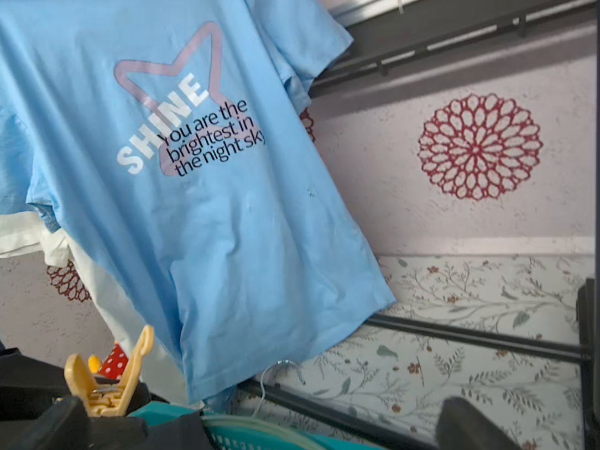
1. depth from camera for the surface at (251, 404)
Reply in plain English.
Seen from the camera, the surface at (251, 404) lies at a depth of 55.4 centimeters.
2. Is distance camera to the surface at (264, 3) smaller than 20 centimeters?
no
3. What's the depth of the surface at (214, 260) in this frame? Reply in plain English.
The camera is separated from the surface at (214, 260) by 51.5 centimeters.
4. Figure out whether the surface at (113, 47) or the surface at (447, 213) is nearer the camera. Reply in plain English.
Between the surface at (447, 213) and the surface at (113, 47), the lens is nearest to the surface at (113, 47).
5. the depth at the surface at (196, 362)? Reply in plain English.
The distance between the camera and the surface at (196, 362) comes out to 51.7 centimeters.
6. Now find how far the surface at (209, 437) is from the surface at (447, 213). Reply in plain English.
The segment joining the surface at (447, 213) and the surface at (209, 437) has a length of 51.2 centimeters.
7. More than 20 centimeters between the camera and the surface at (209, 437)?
yes
